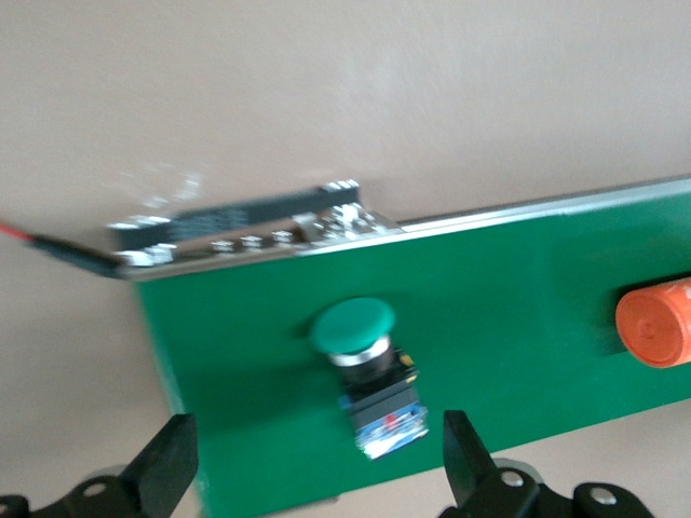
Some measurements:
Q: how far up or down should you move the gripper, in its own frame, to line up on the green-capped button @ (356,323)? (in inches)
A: Shift 1.1 in up.
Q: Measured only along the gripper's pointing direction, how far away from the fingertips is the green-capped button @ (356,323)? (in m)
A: Something like 0.050 m.
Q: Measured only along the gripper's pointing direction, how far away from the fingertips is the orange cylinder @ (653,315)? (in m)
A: Something like 0.074 m.
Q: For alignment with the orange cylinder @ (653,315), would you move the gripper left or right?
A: The orange cylinder @ (653,315)? right.
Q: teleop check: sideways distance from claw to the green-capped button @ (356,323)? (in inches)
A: That's 0.6 in right.
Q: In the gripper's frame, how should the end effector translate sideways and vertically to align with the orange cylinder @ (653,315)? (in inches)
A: Move 7.2 in right and 1.0 in up.
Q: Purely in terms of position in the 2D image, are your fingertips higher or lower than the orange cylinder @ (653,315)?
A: The fingertips are lower in the 2D image.
